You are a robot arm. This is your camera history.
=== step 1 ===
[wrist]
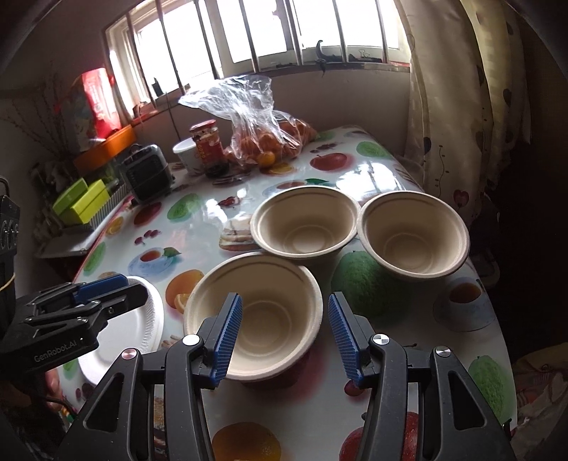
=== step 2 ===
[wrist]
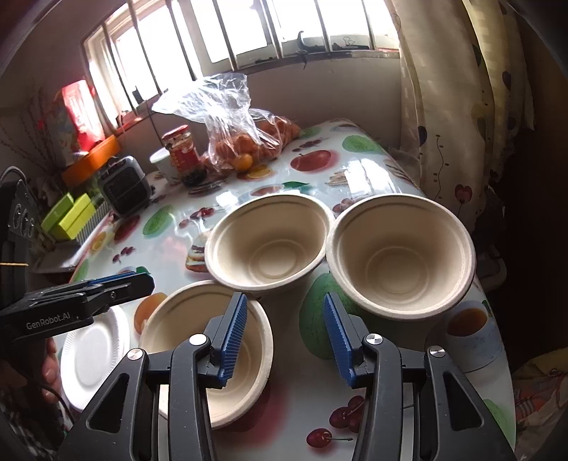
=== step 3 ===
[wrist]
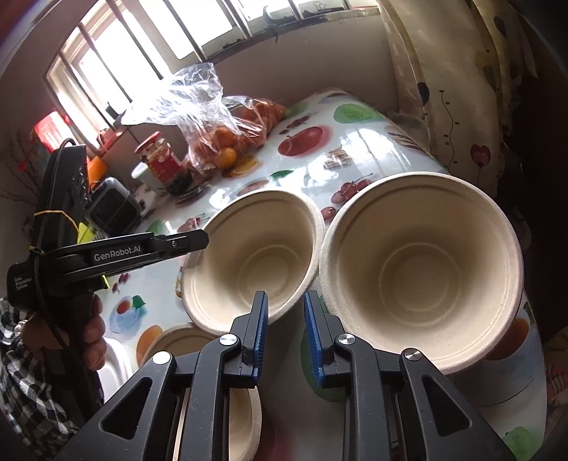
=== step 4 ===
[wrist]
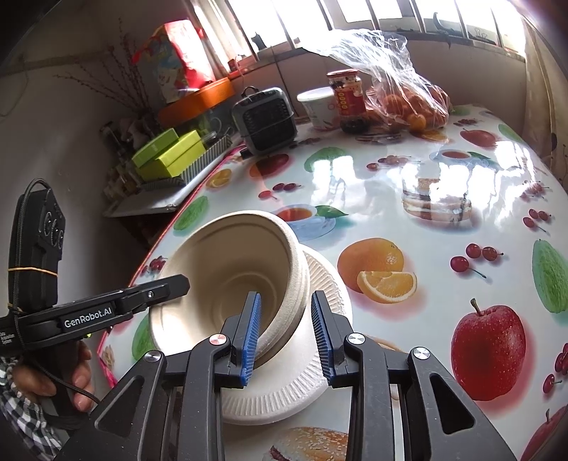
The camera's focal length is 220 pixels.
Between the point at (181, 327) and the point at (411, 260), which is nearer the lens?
I'd say the point at (181, 327).
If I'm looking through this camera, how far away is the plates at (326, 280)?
Depth: 0.175 meters.
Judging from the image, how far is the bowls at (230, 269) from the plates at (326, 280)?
The distance is about 0.085 meters.
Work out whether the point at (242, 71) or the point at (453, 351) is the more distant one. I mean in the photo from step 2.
That's the point at (242, 71).
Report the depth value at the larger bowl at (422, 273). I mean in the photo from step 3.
About 0.139 meters from the camera.
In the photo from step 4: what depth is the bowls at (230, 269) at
Somewhere near 0.193 meters.
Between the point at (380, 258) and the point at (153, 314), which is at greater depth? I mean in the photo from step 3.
I think the point at (153, 314).
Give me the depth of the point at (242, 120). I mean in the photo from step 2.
Roughly 0.420 meters from the viewpoint.
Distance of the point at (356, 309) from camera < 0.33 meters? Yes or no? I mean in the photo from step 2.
yes
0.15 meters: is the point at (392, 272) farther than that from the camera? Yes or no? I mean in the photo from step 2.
yes
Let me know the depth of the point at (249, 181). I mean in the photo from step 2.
It's roughly 0.404 meters from the lens.
